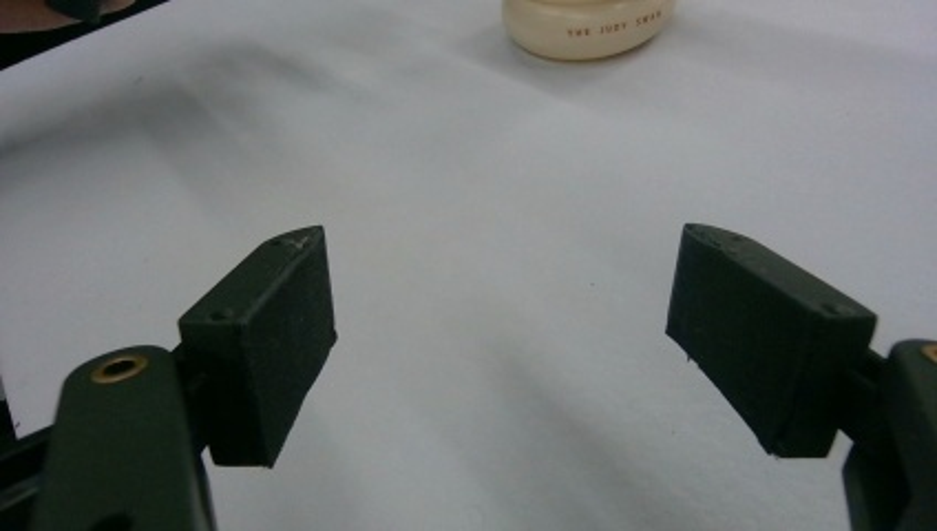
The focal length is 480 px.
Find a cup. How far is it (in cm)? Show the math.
Position in the image: (586, 29)
Endpoints: (507, 30), (659, 30)
Span in the image = 659 - 507 = 152 px
Actual span ≈ 8.7 cm
Depth = focal length × actual span / span in the image = 480 × 8.7 / 152 = 27.5 cm
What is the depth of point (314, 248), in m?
0.10
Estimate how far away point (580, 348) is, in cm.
16.4
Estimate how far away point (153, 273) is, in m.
0.23
